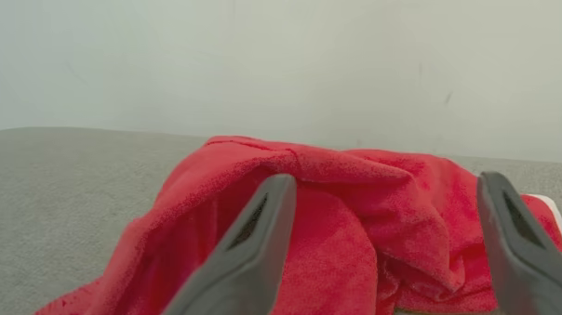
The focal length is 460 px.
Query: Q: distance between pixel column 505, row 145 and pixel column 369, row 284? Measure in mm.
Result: Estimated: 400 millimeters.
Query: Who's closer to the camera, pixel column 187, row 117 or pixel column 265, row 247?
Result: I'd say pixel column 265, row 247.
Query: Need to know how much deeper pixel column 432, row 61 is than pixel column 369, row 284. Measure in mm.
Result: Pixel column 432, row 61 is 332 millimeters farther back.
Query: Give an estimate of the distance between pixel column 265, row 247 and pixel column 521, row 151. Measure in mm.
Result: That's roughly 485 millimeters.
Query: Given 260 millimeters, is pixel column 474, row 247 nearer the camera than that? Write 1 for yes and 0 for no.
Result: 1
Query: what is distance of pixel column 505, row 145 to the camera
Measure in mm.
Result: It's about 492 millimeters away.
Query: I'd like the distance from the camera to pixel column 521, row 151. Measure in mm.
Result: Maybe 485 millimeters.
